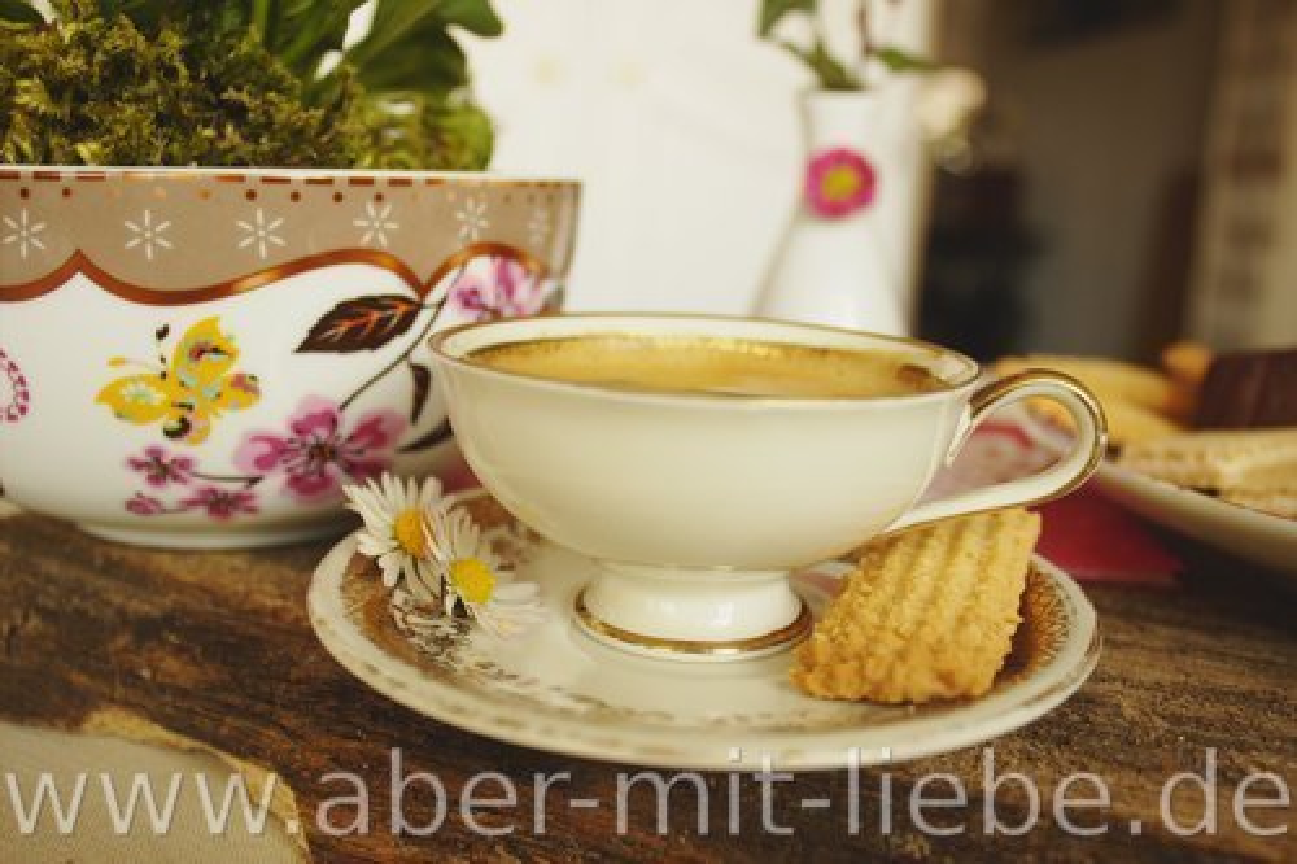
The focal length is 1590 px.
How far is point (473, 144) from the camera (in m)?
0.41
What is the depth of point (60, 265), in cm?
32.8
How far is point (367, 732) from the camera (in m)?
0.30
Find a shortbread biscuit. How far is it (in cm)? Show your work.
Pixel: (924, 613)
Opposite edges: (805, 691), (1038, 533)
Span in the image = sqrt((1038 - 805)^2 + (691 - 533)^2) = 282 px
Physical span: about 5.2 cm
Distance = focal length * physical span / span in the image = 1590 * 5.2 / 282 = 29.3 cm
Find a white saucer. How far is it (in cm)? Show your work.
Pixel: (667, 691)
Opposite edges: (325, 644), (1064, 699)
Span in the image = sqrt((1064 - 325)^2 + (699 - 644)^2) = 741 px
Physical span: about 12.9 cm
Distance = focal length * physical span / span in the image = 1590 * 12.9 / 741 = 27.7 cm
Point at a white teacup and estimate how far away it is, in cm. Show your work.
Pixel: (727, 470)
Opposite edges: (478, 476), (1101, 455)
Span in the image = sqrt((1101 - 478)^2 + (476 - 455)^2) = 623 px
Physical span: about 11.1 cm
Distance = focal length * physical span / span in the image = 1590 * 11.1 / 623 = 28.3 cm
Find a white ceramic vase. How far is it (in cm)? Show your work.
Pixel: (844, 221)
Opposite edges: (833, 325), (857, 92)
Span in the image = sqrt((857 - 833)^2 + (325 - 92)^2) = 234 px
Physical span: about 7.4 cm
Distance = focal length * physical span / span in the image = 1590 * 7.4 / 234 = 50.3 cm
